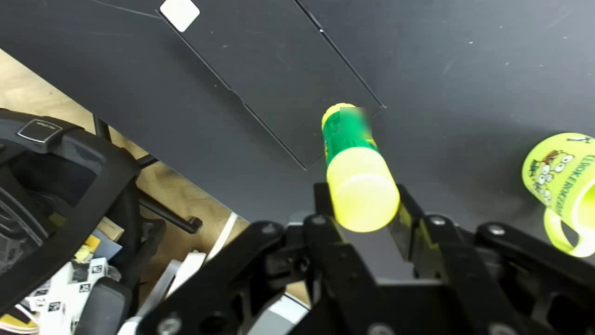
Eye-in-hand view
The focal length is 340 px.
depth check: the spot at (512, 169) beyond the spot at (3, 264)?
Answer:
no
what is distance of the spot at (434, 82) to the camera
No need to be exact. Tell me briefly.
Answer:
Roughly 377mm from the viewpoint.
Does the spot at (374, 228) or the spot at (519, 150) sit farther from the camera? Answer in a sentence.
Answer:
The spot at (519, 150), it's more distant.
Which is nearer to us in this shot, the spot at (170, 177) or the spot at (376, 289)? Tell me briefly.
Answer:
The spot at (376, 289), it seems.
Between the spot at (512, 169) and the spot at (3, 264), what's the distance? No need to be exact. Tell me briefly.
Answer:
890mm or so.
